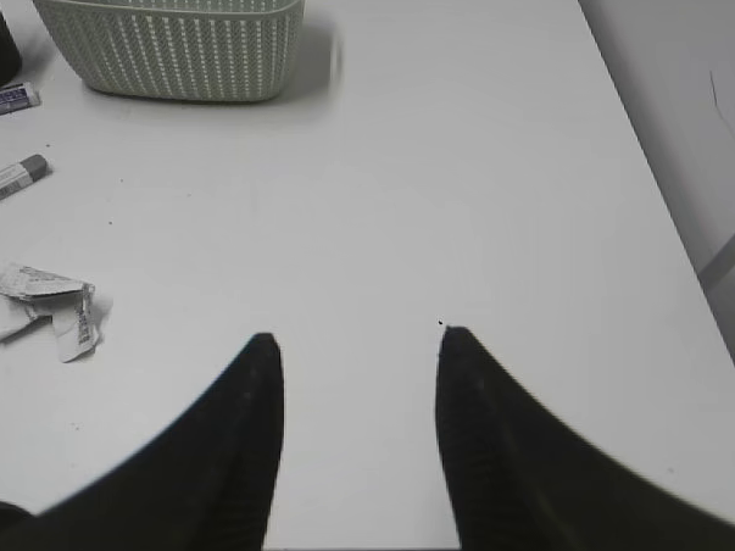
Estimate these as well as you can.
- Depth reading at pixel x=299, y=460 (meters)?
- 0.340 m
- Depth reading at pixel x=92, y=389 (meters)?
- 0.355 m
- Depth reading at pixel x=349, y=499 (meters)?
- 0.330 m
